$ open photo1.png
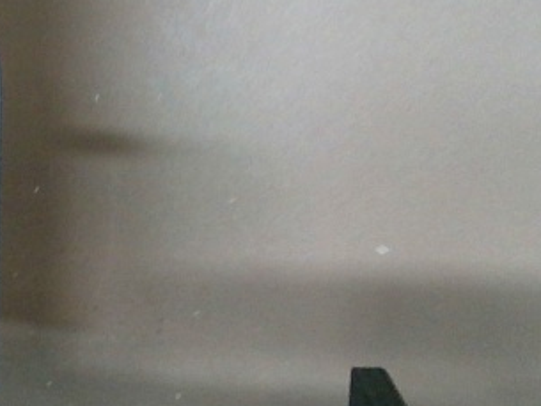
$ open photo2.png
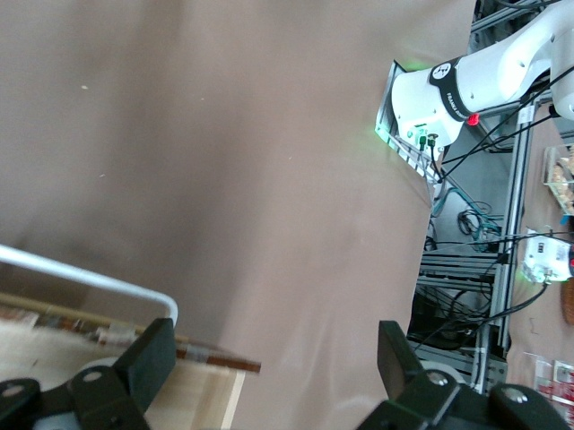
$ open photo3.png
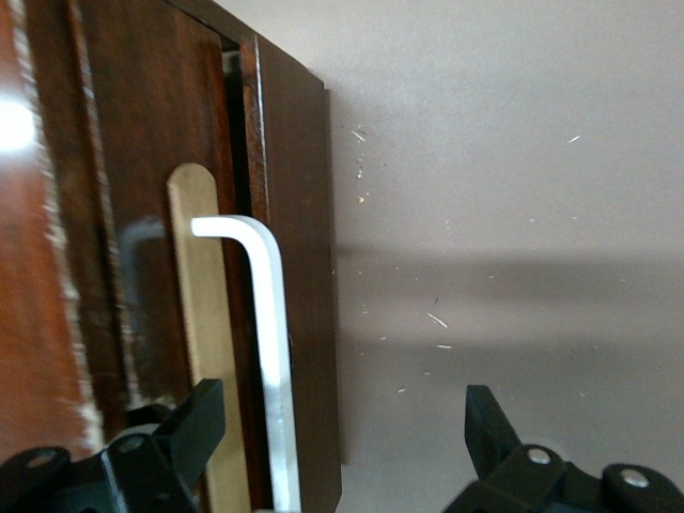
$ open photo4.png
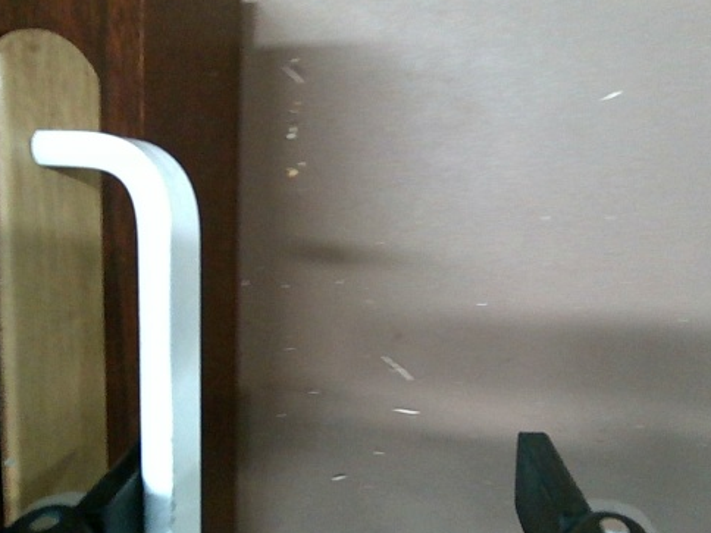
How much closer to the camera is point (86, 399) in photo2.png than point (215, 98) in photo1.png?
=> 7 inches
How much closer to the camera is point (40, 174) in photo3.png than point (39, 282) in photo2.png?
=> 10 inches
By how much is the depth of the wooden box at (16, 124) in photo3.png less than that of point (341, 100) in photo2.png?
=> 23 inches
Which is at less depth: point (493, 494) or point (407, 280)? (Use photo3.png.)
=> point (493, 494)
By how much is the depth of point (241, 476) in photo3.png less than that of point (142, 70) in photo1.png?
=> 3 inches
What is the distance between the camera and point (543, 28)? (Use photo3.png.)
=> 10 inches
